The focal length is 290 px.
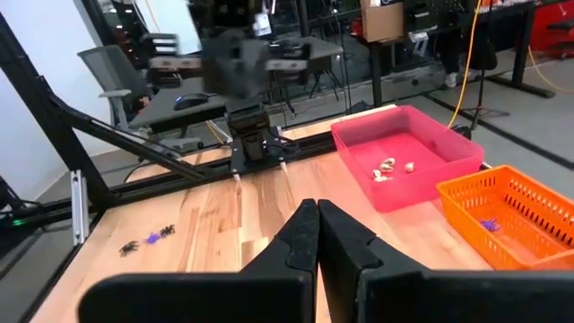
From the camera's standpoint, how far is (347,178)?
0.565 meters

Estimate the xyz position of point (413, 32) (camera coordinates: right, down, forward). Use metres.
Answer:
(0.849, -0.900, 2.024)

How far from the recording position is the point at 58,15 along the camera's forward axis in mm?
2687

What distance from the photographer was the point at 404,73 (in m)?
3.627

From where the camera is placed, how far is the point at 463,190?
415 mm

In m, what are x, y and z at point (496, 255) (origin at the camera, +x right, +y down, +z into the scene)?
(0.228, 0.105, 0.323)

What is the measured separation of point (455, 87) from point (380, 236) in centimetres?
319.7

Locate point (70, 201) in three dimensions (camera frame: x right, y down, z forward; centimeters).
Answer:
(-52.5, 9.5, 67.9)

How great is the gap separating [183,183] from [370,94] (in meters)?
3.003

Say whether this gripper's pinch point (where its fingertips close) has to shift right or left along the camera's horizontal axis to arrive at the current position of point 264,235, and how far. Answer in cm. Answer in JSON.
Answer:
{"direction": "left", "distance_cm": 5.7}

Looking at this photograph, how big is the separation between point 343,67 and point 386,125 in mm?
3068

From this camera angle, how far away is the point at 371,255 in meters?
0.064

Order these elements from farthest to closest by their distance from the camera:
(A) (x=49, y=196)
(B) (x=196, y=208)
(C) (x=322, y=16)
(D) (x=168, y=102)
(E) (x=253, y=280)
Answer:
1. (C) (x=322, y=16)
2. (A) (x=49, y=196)
3. (D) (x=168, y=102)
4. (B) (x=196, y=208)
5. (E) (x=253, y=280)

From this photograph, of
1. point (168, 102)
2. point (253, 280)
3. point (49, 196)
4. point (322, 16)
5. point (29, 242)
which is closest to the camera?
point (253, 280)

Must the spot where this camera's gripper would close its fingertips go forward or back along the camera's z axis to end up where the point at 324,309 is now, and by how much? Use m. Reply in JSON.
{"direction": "forward", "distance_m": 0.234}

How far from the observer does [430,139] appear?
22.69 inches

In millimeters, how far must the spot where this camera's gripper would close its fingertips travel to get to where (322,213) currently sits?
19

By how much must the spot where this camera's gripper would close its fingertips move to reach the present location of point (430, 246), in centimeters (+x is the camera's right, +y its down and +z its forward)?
(17.6, 9.6, 28.1)

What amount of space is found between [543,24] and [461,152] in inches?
150.01

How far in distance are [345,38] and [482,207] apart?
3.318 metres

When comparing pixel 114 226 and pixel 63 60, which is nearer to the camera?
pixel 114 226

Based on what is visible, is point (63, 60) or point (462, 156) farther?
point (63, 60)

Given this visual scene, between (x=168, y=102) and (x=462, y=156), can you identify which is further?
(x=168, y=102)

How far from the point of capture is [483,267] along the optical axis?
34.7 centimetres

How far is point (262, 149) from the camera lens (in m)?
0.661

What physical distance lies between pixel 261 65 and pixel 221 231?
309mm

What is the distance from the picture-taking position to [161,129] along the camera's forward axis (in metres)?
1.018
